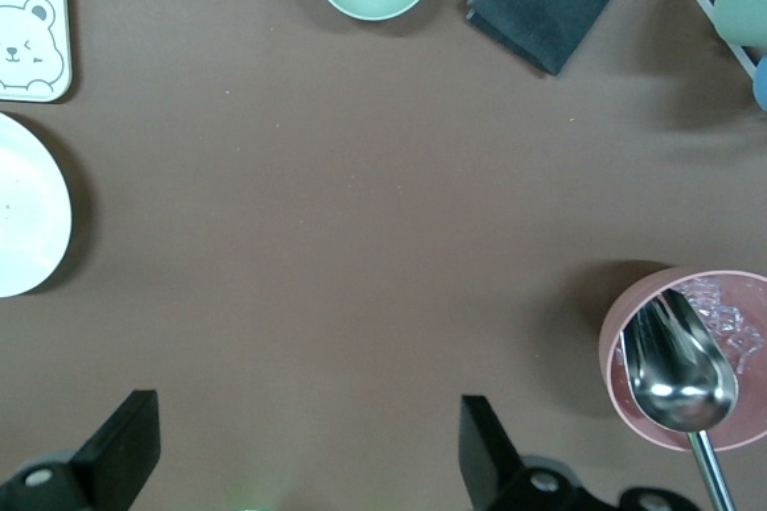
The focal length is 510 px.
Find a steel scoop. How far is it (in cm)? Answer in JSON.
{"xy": [688, 363], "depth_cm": 52.6}
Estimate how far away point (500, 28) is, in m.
0.511
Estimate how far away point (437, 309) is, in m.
0.603
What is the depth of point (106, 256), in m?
0.619
